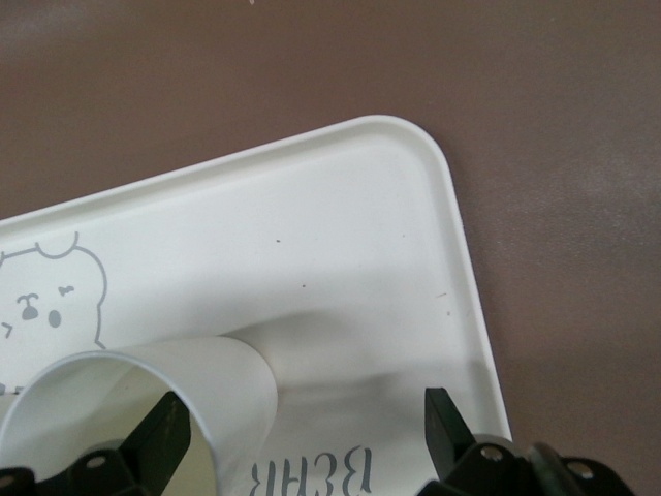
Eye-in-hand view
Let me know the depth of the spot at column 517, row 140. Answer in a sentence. From where the picture was taken, the spot at column 517, row 140 is about 0.181m away.
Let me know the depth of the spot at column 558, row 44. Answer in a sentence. From where the picture was taken, the spot at column 558, row 44 is about 0.179m away.
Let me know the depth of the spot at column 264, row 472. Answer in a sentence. From where the picture was taken, the spot at column 264, row 472 is about 0.194m away.
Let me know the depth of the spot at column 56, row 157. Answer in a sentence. From where the picture was taken, the spot at column 56, row 157 is about 0.226m away.
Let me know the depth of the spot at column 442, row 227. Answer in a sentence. From where the picture was taken, the spot at column 442, row 227 is about 0.181m away.
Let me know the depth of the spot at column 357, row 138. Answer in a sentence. From where the picture was taken, the spot at column 357, row 138 is about 0.189m away.
